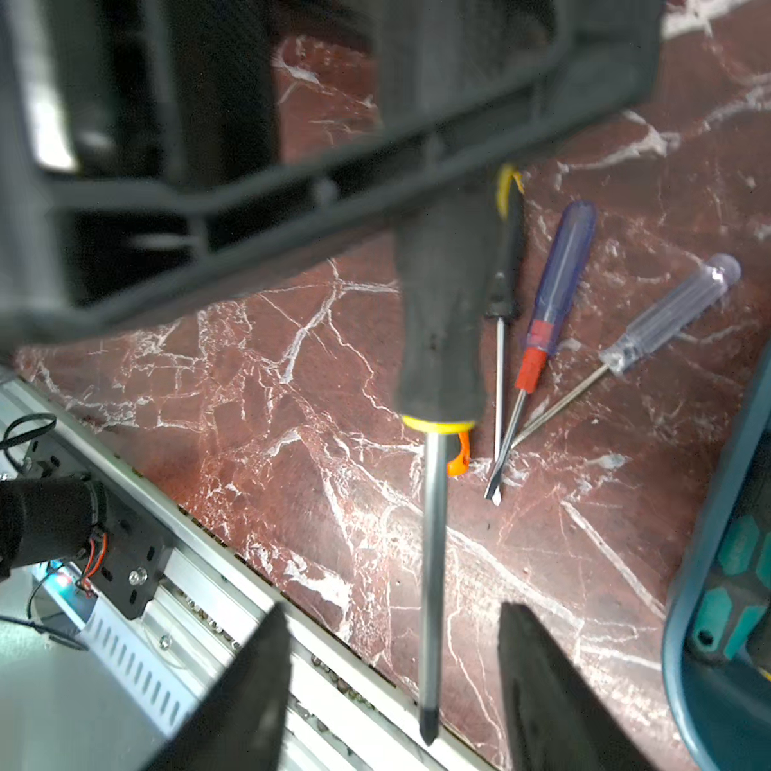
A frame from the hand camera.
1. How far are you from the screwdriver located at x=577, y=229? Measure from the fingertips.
about 0.220 m
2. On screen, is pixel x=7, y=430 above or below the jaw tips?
above
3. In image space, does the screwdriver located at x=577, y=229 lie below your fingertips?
no
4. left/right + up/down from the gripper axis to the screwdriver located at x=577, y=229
right: 0.101 m and up: 0.050 m
